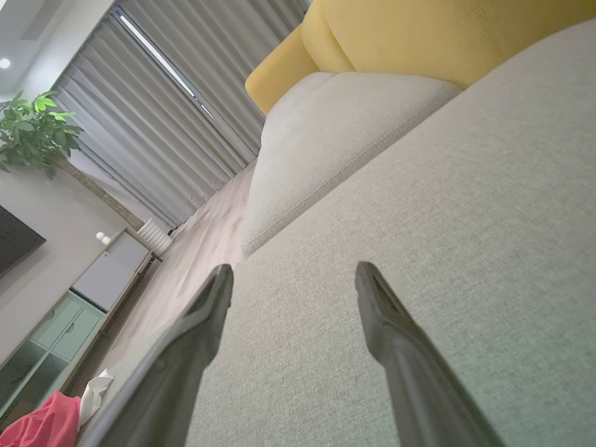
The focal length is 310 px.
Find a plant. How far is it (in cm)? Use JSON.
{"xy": [35, 127], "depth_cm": 267.0}
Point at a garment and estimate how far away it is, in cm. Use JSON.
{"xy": [45, 423], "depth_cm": 41.8}
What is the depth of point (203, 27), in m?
3.062
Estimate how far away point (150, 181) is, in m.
3.812
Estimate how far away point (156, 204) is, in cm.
395.1
